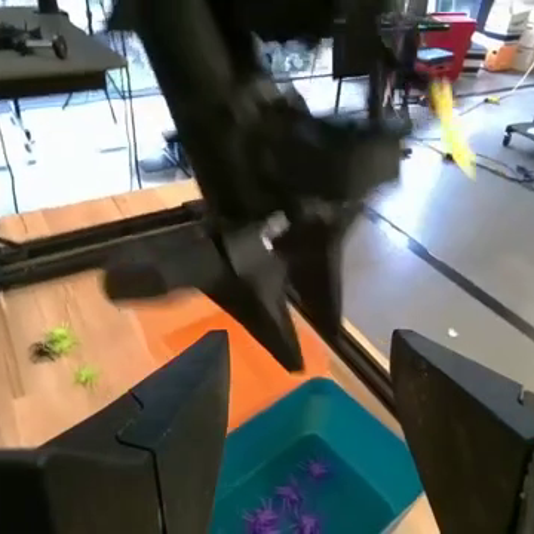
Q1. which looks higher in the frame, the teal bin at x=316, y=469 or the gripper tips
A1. the gripper tips

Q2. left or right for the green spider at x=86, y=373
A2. left

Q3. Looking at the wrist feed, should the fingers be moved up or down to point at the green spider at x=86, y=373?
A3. down

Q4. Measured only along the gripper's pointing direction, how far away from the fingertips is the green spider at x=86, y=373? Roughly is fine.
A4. 33 centimeters

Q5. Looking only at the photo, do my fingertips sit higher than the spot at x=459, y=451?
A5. yes

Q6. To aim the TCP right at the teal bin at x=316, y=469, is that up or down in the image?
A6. down

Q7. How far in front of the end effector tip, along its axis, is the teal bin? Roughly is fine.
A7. 23 centimeters

